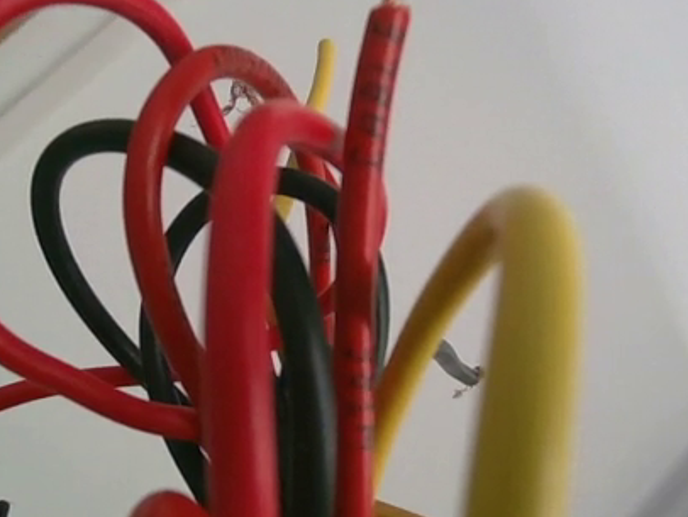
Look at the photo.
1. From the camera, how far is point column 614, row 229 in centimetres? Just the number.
83.4
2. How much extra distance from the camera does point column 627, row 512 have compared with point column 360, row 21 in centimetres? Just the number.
31.2
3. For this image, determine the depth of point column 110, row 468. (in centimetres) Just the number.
59.1
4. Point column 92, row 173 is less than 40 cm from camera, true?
No
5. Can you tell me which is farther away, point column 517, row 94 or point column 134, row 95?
point column 517, row 94
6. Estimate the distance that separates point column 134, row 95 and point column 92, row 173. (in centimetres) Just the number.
7.7
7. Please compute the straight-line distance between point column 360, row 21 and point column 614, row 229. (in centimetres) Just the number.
41.3
